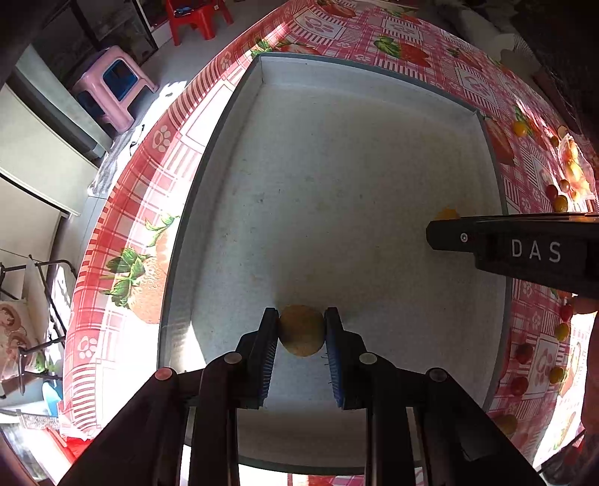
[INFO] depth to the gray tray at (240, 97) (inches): 5
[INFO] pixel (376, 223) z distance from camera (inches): 6
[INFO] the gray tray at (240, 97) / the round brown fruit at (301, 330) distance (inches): 6
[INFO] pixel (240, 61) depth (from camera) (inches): 6
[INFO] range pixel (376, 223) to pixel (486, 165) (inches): 5
